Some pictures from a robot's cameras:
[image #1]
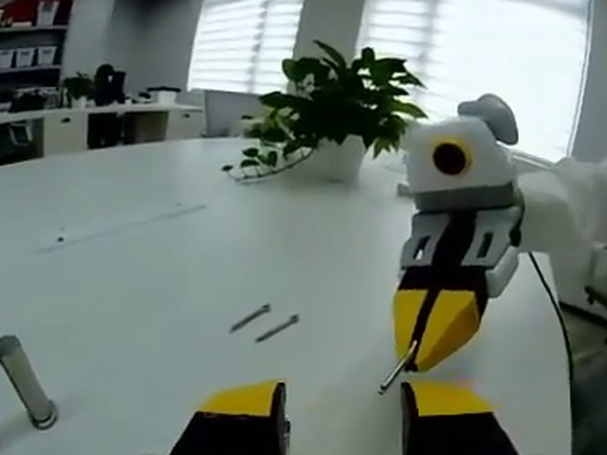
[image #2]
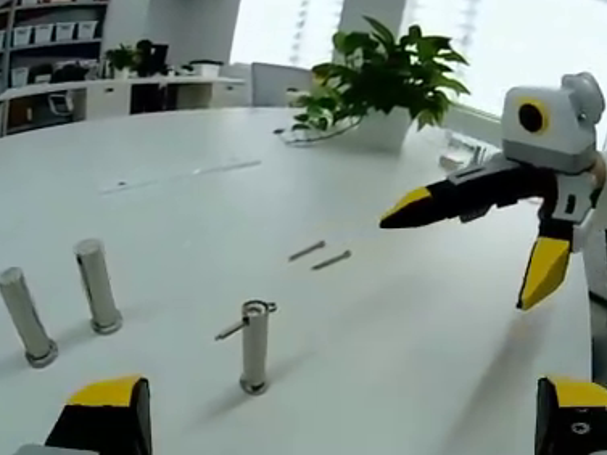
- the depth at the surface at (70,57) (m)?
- 3.40 meters
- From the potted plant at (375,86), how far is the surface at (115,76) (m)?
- 2.88 meters
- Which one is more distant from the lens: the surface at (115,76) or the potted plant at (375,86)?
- The surface at (115,76)
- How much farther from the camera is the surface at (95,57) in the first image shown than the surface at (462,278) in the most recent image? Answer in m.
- 3.48 meters
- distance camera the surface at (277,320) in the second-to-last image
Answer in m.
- 0.31 meters
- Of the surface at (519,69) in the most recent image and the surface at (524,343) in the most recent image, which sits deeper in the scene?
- The surface at (519,69) in the most recent image
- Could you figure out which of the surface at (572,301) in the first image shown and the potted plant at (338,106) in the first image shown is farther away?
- The surface at (572,301) in the first image shown
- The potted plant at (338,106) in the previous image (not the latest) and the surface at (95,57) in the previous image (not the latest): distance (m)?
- 4.86 meters
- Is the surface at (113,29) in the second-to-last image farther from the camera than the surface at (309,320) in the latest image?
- Yes
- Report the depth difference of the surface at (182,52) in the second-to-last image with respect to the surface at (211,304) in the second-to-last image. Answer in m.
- 3.47 meters
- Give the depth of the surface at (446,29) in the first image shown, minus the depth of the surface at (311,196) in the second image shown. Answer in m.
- 1.53 meters
